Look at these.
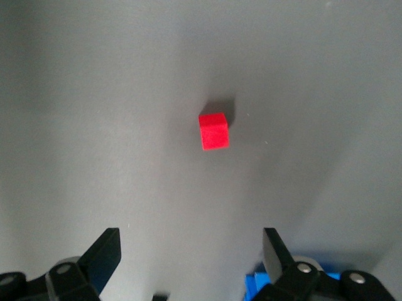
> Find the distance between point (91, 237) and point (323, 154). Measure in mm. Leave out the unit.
431
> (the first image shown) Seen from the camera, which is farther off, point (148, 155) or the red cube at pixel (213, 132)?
point (148, 155)
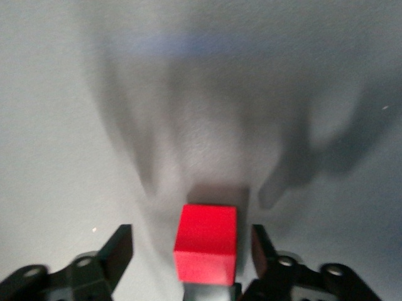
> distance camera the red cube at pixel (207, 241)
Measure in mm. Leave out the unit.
137
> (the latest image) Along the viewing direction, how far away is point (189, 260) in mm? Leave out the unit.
136
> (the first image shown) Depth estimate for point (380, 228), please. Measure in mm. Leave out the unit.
482
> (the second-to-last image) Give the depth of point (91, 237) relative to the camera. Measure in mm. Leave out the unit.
447
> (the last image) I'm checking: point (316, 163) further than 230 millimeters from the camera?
nope
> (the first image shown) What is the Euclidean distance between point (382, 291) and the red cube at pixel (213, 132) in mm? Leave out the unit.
234
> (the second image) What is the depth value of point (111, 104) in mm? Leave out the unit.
132
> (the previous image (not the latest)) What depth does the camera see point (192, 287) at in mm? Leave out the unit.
559
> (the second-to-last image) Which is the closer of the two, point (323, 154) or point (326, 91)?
point (326, 91)
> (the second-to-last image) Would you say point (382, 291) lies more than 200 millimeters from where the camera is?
nope
